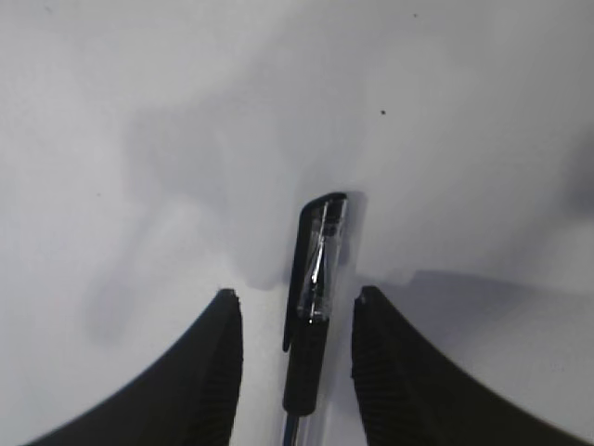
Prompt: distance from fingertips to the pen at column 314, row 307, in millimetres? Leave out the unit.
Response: 18

